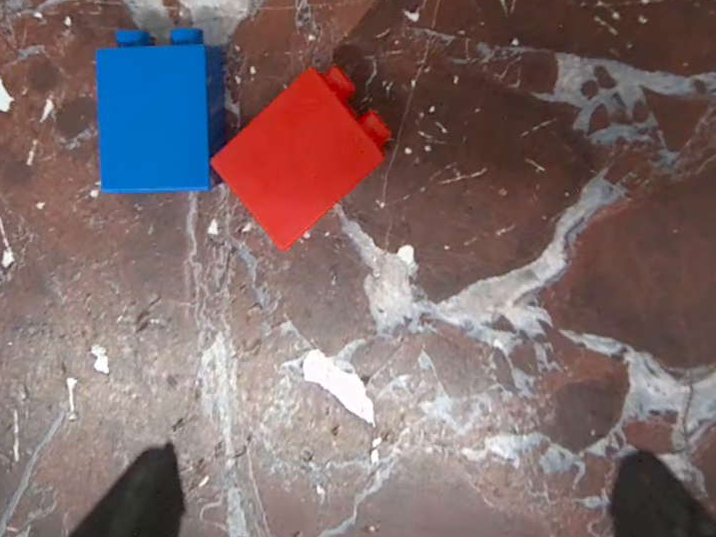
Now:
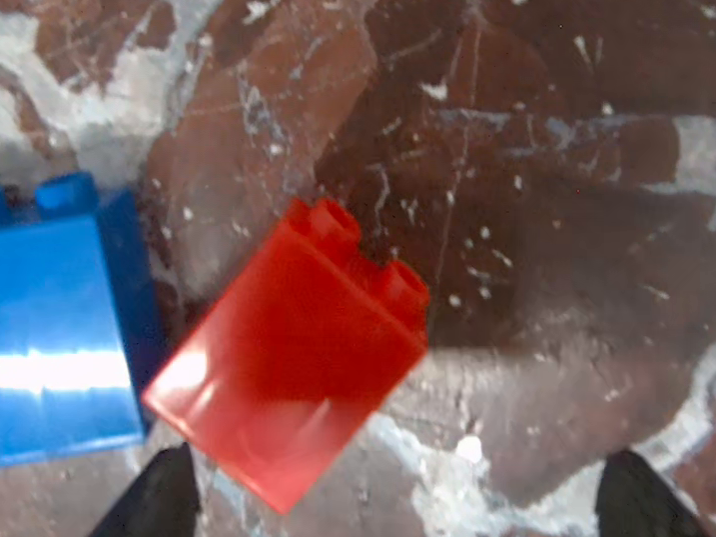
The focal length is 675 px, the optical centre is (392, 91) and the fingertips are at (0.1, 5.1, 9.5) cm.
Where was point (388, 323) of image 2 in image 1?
[364, 139]
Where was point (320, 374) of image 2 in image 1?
[317, 163]
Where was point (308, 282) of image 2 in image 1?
[319, 107]
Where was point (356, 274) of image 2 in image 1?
[349, 107]
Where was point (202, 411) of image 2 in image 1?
[243, 177]
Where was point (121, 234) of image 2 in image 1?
[213, 71]
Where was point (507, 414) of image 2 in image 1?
[433, 234]
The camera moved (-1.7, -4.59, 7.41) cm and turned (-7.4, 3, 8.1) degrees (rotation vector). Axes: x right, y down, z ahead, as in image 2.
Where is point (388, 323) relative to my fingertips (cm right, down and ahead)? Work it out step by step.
In image 1: (364, 139)
Lens distortion: small
Corrected for the turn = (364, 139) rotated by (7.4, -3, -8.1) degrees = (330, 58)
Disparity in y = 58 - 323 = -265 px
Pixels from centre = 58 - 91 = -33 px
Depth = (focal length * move down - pixels from centre * move ahead) / disparity = (675 * (-4.59) - (-33) * 7.41) / (-265) = (-3098.25 - (-244.53)) / (-265) = -2853.72 / (-265) = 10.8 cm
Right of the camera: about -0.1 cm
Down from the camera: about 3.5 cm
Offset = (right, down, depth) - fingertips = (-0.1, 3.5, 10.8) - (0.1, 5.1, 9.5) = (-0.2, -1.6, 1.3) cm
Between the fingers? no
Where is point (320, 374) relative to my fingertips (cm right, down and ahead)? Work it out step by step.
In image 1: (317, 163)
Lens distortion: small
Corrected for the turn = (317, 163) rotated by (7.4, -3, -8.1) degrees = (286, 88)
Disparity in y = 88 - 374 = -286 px
Pixels from centre = 88 - 91 = -3 px
Depth = (focal length * move down - pixels from centre * move ahead) / disparity = (675 * (-4.59) - (-3) * 7.41) / (-286) = (-3098.25 - (-22.23)) / (-286) = -3076.02 / (-286) = 10.8 cm
Right of the camera: about -1.2 cm
Down from the camera: about 4.2 cm
Offset = (right, down, depth) - fingertips = (-1.2, 4.2, 10.8) - (0.1, 5.1, 9.5) = (-1.3, -0.9, 1.3) cm
Between the fingers? no
